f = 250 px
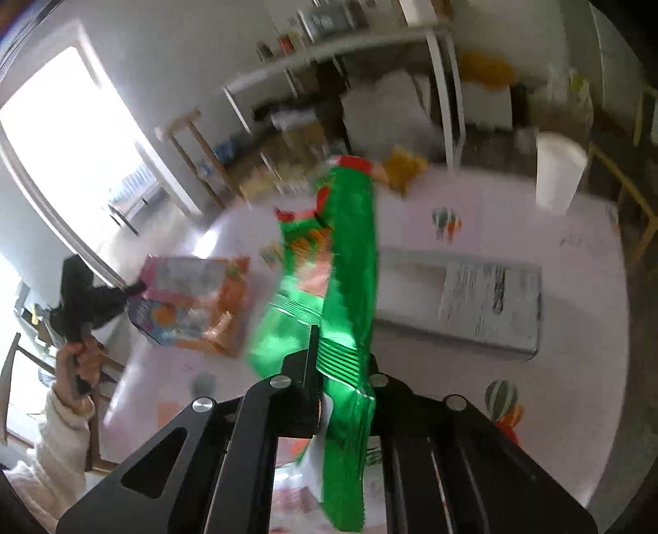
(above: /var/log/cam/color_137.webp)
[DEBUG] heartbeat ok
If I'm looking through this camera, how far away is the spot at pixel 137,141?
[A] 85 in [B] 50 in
B
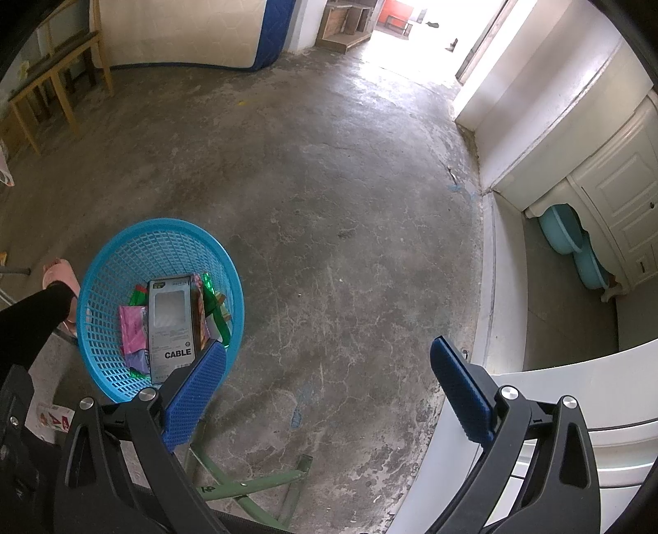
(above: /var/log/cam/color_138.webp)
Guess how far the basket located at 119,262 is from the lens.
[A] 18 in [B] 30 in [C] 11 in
C
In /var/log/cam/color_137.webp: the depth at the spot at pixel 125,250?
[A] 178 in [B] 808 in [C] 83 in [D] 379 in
C
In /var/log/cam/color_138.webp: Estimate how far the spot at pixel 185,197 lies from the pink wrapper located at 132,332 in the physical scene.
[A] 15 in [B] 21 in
A
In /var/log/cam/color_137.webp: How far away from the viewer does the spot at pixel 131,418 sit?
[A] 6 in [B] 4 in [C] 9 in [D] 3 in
C
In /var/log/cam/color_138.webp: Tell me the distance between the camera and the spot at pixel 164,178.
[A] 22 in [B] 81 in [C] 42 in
A
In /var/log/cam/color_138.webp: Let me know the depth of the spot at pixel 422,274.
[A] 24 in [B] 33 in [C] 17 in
A
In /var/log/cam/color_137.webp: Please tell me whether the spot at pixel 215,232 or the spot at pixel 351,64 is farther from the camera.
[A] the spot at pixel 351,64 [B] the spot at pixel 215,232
A
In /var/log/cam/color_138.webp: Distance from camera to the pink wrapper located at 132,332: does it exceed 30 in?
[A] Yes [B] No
B
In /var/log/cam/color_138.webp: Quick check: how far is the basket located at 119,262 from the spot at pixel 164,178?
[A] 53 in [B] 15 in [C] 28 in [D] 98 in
B
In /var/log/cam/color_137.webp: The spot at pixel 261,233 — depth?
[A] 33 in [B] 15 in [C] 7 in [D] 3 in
B
